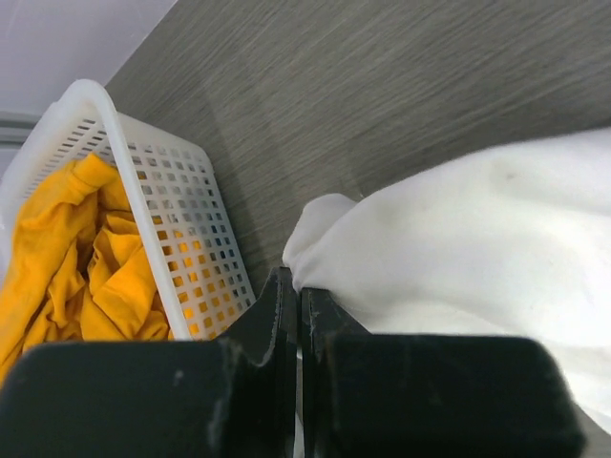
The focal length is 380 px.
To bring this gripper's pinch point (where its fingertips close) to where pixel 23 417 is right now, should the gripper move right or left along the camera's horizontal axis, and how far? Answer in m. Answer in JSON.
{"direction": "left", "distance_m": 0.020}

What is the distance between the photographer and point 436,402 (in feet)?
0.102

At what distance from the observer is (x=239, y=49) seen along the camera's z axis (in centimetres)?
29.7

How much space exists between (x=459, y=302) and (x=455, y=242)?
24mm

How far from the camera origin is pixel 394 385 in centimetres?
3.2

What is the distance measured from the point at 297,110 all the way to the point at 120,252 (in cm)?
16.4

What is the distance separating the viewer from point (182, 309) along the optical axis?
0.722ft

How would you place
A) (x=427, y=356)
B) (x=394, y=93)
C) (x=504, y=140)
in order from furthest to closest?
(x=394, y=93)
(x=504, y=140)
(x=427, y=356)

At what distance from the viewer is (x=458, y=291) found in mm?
144

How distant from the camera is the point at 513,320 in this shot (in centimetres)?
15.1

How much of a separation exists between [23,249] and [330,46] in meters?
0.262

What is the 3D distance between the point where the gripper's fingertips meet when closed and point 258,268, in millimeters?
175

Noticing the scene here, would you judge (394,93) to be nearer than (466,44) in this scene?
No

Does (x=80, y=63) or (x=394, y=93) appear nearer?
(x=394, y=93)

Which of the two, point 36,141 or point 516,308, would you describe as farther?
point 36,141

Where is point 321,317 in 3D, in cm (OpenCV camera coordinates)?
(0.4, 2.2, 9.4)

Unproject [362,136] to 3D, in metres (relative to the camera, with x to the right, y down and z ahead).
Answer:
(0.037, -0.063, 0.250)

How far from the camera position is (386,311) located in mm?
138

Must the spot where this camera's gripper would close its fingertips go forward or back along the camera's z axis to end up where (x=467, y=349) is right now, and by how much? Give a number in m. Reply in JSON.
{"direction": "back", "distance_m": 0.115}

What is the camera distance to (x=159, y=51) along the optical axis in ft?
1.146

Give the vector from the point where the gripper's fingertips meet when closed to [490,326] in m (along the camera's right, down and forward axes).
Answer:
(0.078, 0.021, 0.002)

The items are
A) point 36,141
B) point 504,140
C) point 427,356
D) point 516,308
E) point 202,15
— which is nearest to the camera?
point 427,356

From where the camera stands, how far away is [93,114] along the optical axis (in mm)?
260

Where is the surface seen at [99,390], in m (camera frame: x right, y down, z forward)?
(-0.018, 0.014, 0.031)

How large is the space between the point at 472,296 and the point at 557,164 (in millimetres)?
57

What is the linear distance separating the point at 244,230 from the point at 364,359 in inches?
11.53

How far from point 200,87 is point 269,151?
3.78 inches
